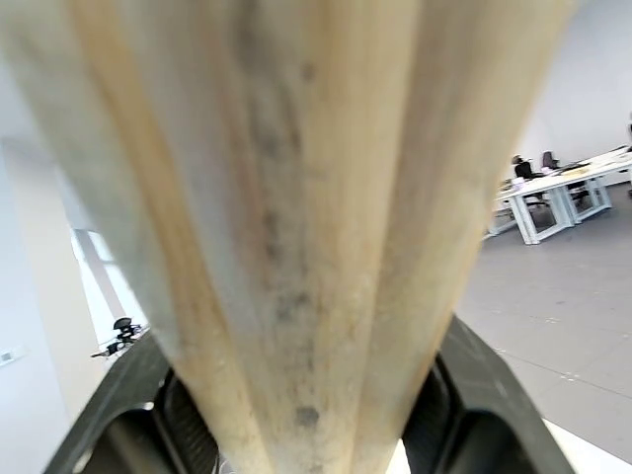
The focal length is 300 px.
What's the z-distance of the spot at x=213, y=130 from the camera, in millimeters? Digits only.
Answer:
39
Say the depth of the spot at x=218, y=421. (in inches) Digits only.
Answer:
2.5
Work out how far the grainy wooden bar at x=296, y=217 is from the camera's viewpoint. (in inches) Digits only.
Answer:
1.7
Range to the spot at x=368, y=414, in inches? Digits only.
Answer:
2.4
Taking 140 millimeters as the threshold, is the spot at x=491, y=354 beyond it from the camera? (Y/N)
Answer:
N
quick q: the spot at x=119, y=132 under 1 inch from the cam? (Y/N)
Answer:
N
